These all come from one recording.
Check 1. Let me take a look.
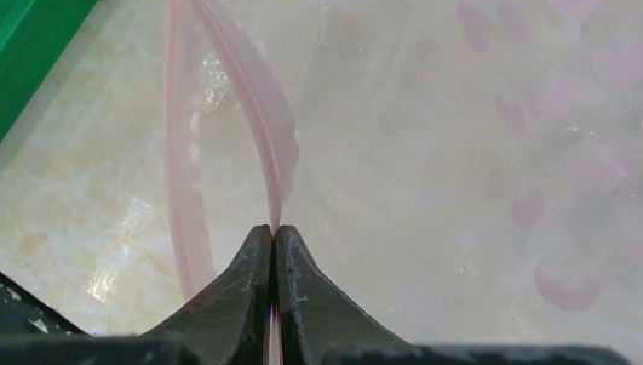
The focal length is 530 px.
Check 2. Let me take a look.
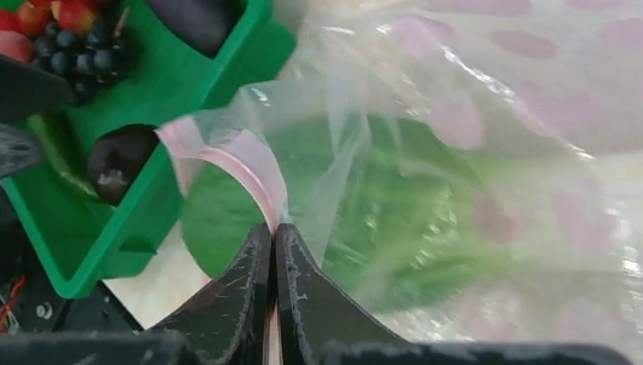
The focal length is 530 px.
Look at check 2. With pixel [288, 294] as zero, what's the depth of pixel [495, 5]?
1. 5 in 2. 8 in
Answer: 2. 8 in
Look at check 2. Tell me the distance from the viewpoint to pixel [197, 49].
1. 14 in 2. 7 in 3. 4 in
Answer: 1. 14 in
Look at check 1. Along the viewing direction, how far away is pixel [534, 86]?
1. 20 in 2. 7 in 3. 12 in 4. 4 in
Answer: 3. 12 in
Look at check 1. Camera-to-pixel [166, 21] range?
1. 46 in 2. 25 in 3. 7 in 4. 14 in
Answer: 4. 14 in
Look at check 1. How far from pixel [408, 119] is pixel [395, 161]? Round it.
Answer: 1 in
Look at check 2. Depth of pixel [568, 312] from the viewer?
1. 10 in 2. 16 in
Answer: 1. 10 in
